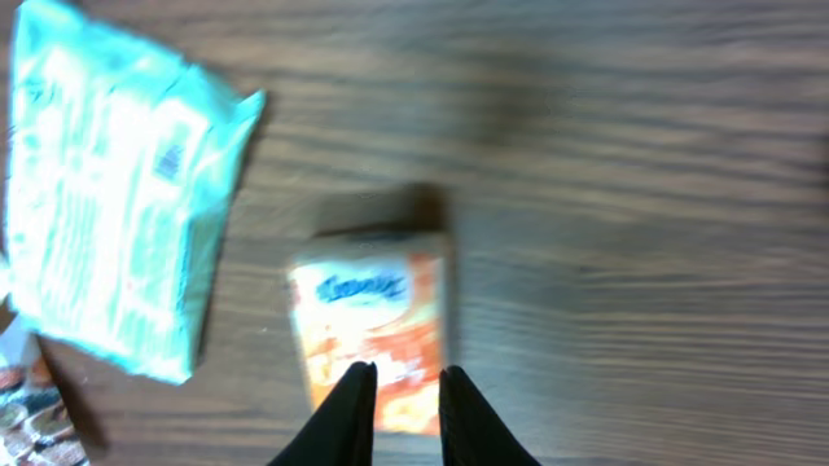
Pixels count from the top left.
Q1. After turning this image a quarter turn clockwise, is the teal plastic packet at (134, 124) below or above the orange packet at (364, 278)? Answer in JSON.
A1. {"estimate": "above"}

Q2. If I poke the left side of the orange packet at (364, 278), as seen in the image, does it move closer to the teal plastic packet at (134, 124)? Answer in JSON.
A2. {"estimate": "no"}

Q3. If a loop walks image rows from top to bottom, which of the teal plastic packet at (134, 124) or the orange packet at (364, 278) does it hit first? Answer in JSON.
A3. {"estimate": "the teal plastic packet"}

Q4. If this image were a map with north pointing down, which of the teal plastic packet at (134, 124) or the orange packet at (364, 278) would lie further north? Answer in JSON.
A4. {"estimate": "the orange packet"}

